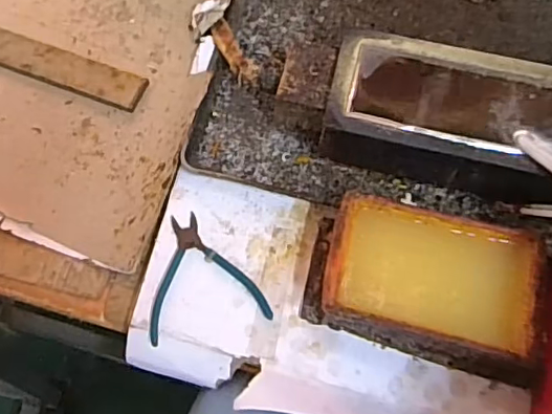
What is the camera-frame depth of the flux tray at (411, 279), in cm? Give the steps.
Edges: (310, 263), (542, 316)
Actual span across the line of sight ≈ 23.8 cm
Apparent span = √((542 − 310)² + (316 − 263)²) = 238 px
Focal length ≈ 590 px
Distance from the camera = focal length × actual span / apparent span = 590 × 23.8 / 238 = 59.0 cm
